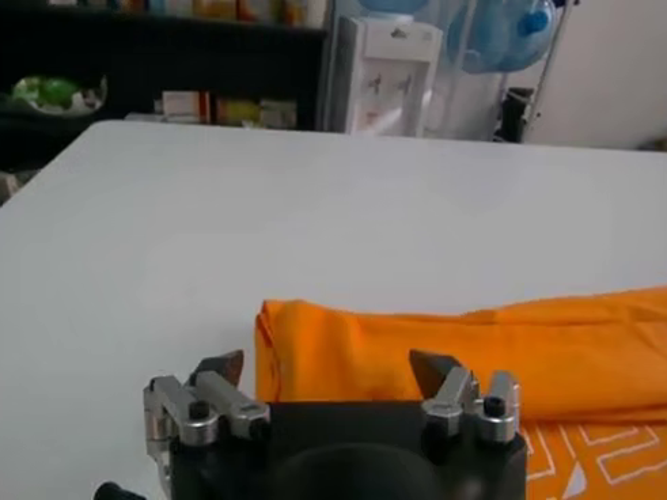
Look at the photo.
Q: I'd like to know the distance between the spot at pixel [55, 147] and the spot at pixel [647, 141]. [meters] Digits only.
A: 2.708
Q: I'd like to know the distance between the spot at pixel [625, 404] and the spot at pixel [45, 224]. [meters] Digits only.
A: 0.436
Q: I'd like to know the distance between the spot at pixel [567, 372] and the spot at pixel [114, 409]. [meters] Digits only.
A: 0.255
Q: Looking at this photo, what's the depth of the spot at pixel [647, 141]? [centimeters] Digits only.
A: 225.5
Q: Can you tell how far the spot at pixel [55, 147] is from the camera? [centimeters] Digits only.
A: 177.4
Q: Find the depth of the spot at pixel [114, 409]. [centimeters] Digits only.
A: 22.5
